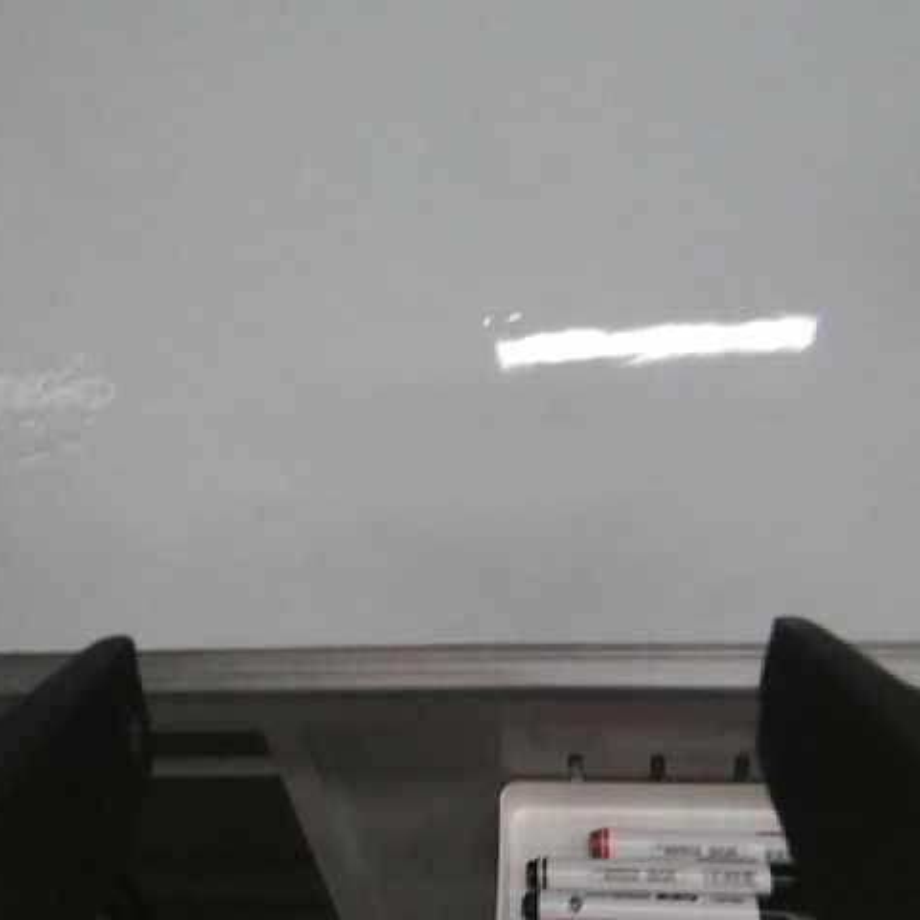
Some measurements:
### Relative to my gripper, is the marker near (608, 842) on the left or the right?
right

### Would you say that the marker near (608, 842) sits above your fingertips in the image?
no

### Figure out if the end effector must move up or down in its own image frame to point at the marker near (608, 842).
down

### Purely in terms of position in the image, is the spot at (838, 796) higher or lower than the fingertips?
lower

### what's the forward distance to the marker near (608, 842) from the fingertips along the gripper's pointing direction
0.258 m

